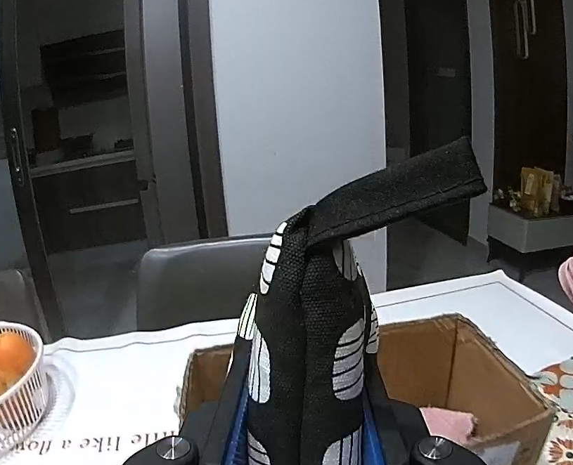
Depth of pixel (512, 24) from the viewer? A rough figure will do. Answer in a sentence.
The distance from the camera to pixel (512, 24) is 217 centimeters.

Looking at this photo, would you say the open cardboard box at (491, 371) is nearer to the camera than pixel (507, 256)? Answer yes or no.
Yes

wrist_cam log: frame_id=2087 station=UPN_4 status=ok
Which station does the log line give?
The station is UPN_4.

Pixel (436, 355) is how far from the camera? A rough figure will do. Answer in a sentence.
The camera sees pixel (436, 355) at a depth of 35 centimeters.

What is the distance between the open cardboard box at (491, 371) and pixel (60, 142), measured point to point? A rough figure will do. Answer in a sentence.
The straight-line distance between the open cardboard box at (491, 371) and pixel (60, 142) is 361 centimeters.

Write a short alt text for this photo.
A gripper's view of a patterned fabric item in front of an open box on a dining table, with a chair and dark doorways behind.

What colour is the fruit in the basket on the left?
The fruit is orange.

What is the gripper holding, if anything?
It seems to be holding a black fabric item with a white pattern and a strap or loop at the top.

